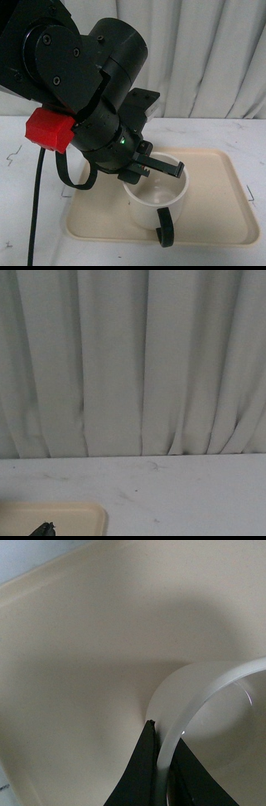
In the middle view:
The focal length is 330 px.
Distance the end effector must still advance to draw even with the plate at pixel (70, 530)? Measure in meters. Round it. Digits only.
0.27
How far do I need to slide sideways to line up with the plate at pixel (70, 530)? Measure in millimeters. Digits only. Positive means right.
-121
